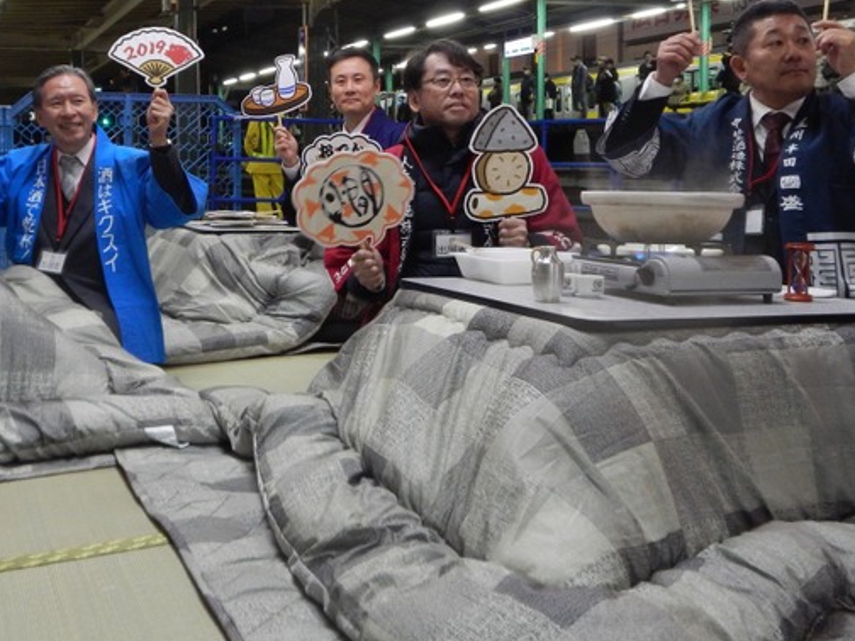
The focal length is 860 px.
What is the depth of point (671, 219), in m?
1.743
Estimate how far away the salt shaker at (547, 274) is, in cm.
177.0
